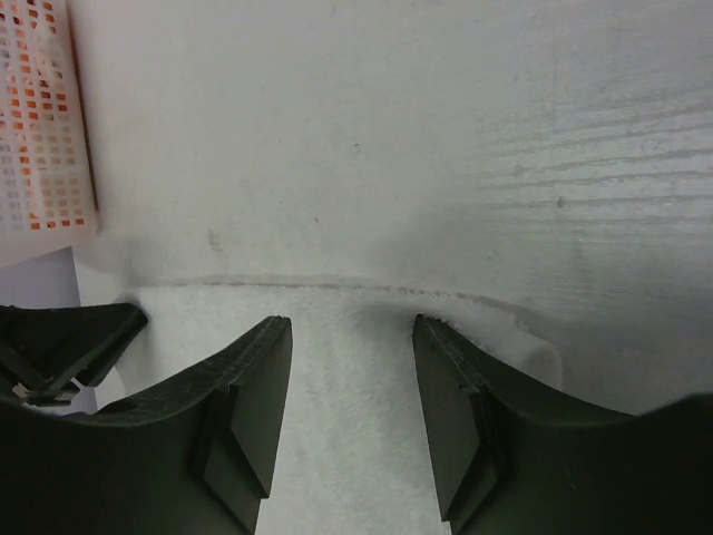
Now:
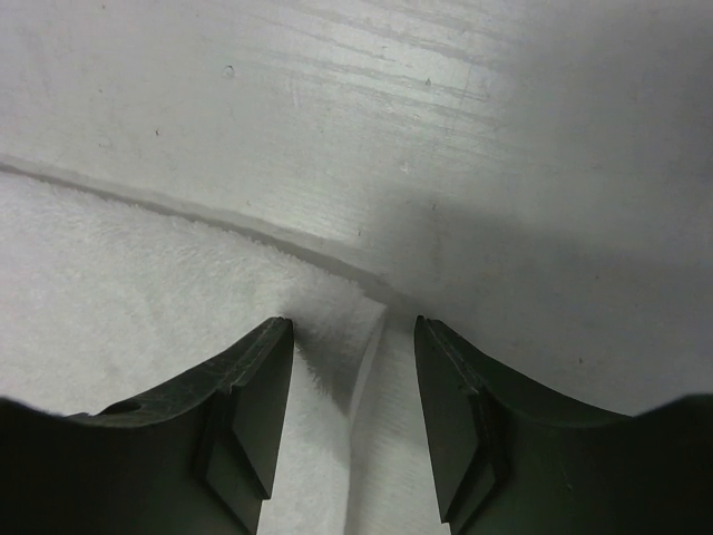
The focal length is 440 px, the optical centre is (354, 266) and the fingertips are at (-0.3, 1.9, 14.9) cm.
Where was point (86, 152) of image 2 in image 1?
[277, 253]
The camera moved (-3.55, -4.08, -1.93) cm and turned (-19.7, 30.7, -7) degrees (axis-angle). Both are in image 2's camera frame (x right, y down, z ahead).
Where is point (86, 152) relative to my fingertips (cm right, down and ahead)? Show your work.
Same point in image 1: (277, 253)
Lens distortion: small
Without the rotation = (277, 253) rotated by (19.7, -30.7, 7) degrees = (-34, 26)
Disparity in y = 26 − 152 = -126 px
Pixels from centre = 26 − 266 = -240 px
Depth = (focal length × move down − pixels from centre × move ahead) / disparity = (440 × (-4.08) − (-240) × (-1.93)) / (-126) = (-1795.2 − 463.2) / (-126) = -2258.4 / (-126) = 17.9 cm
Right of the camera = (x − centre x) × depth / focal length = (86 − 354) × 17.9 / 440 = -10.9 cm
Down from the camera = (y − centre y) × depth / focal length = (152 − 266) × 17.9 / 440 = -4.6 cm
From the fingertips = (right, down, depth) − fingertips = (-10.9, -4.6, 17.9) − (-0.3, 1.9, 14.9) = (-10.6, -6.5, 3.0) cm
Between the fingers? no
